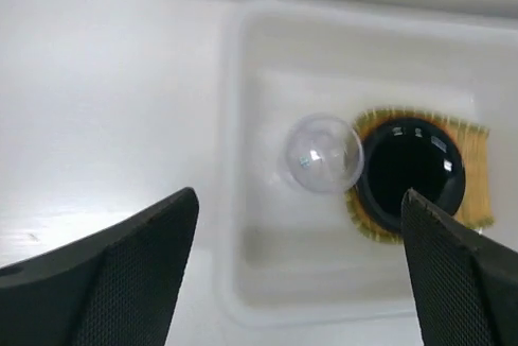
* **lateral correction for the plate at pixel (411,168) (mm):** right 125
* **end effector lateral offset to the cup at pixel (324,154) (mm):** right 18
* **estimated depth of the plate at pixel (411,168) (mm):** 513
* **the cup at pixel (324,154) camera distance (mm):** 523
